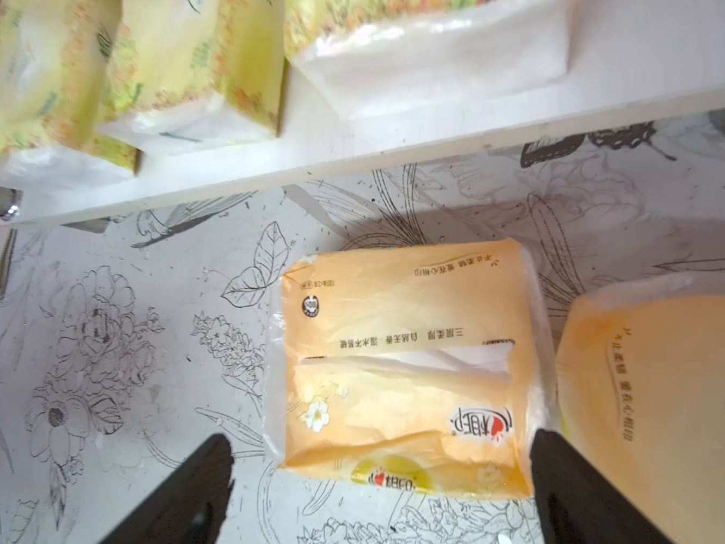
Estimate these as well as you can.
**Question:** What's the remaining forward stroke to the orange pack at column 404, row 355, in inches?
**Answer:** About 2.8 inches.

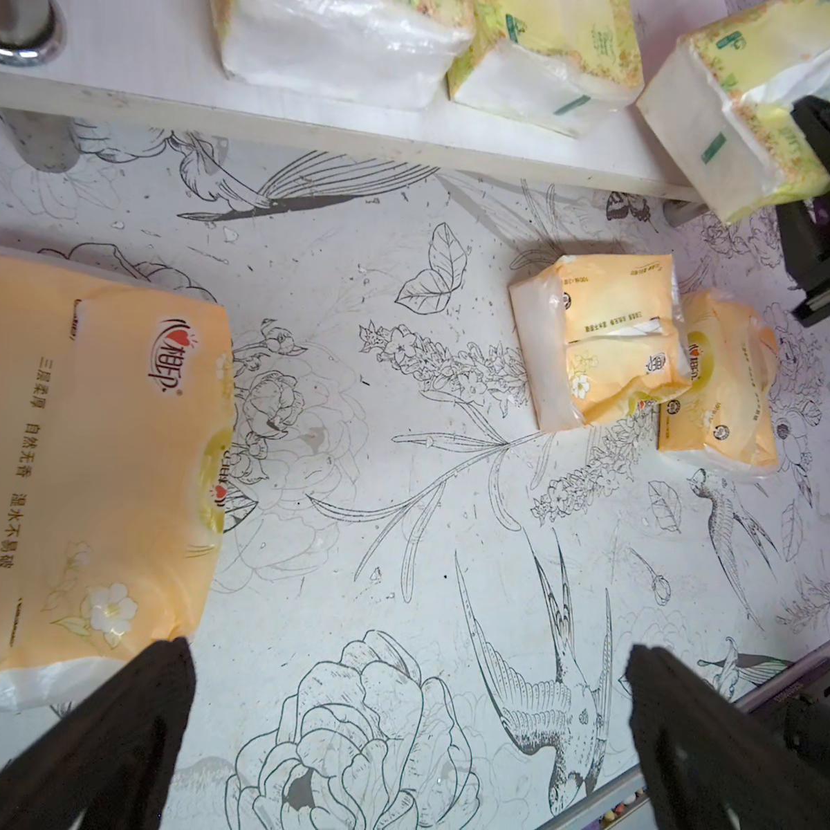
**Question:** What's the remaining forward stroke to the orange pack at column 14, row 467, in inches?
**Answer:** About 2.4 inches.

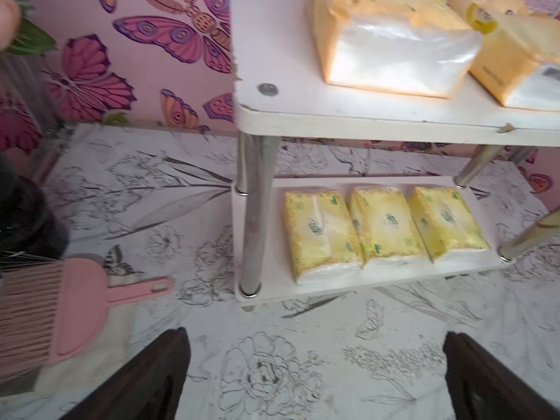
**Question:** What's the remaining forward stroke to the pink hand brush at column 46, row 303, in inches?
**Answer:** About 7.3 inches.

